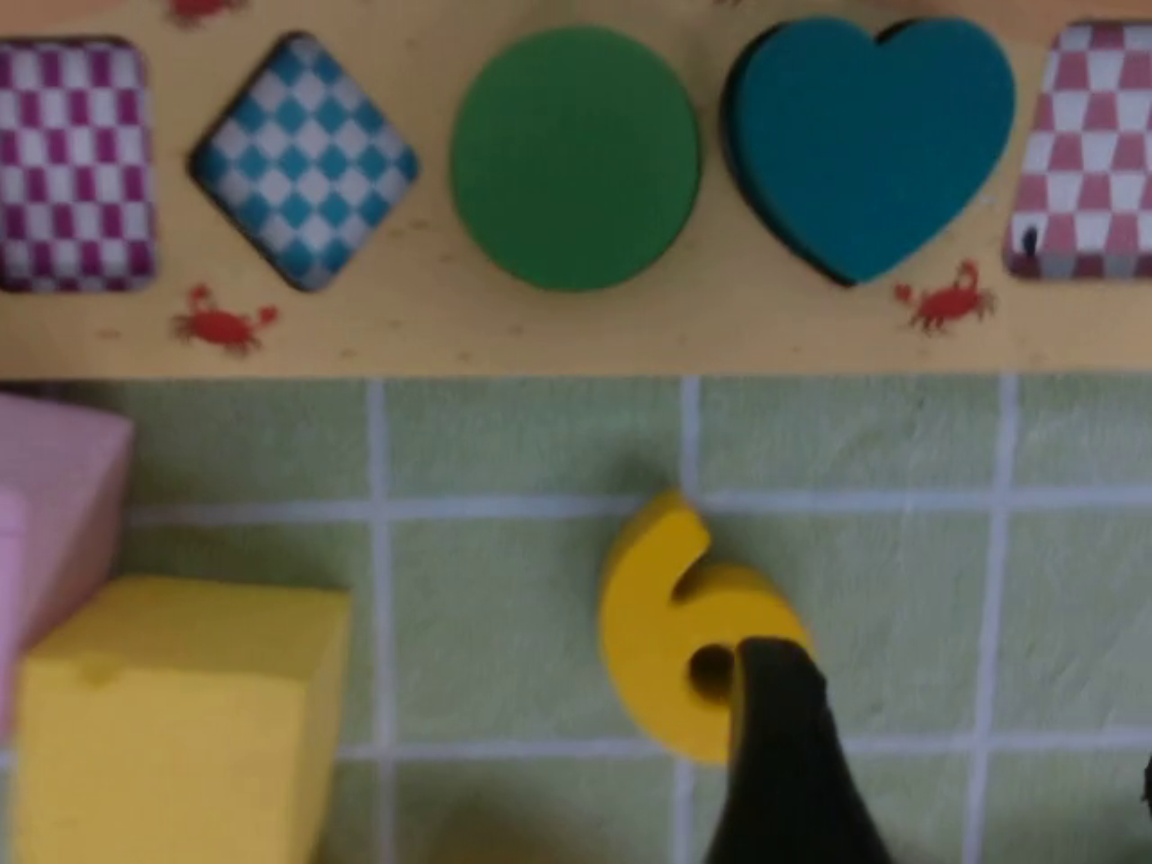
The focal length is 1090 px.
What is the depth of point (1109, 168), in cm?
16.7
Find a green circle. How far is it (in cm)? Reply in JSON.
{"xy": [573, 159], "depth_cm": 15.0}
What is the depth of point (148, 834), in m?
0.140
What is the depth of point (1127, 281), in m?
0.166
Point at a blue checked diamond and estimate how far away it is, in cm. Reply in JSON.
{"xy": [303, 162], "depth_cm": 16.2}
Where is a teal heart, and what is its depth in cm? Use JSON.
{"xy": [873, 137], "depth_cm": 15.4}
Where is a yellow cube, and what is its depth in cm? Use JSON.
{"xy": [171, 720], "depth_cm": 13.8}
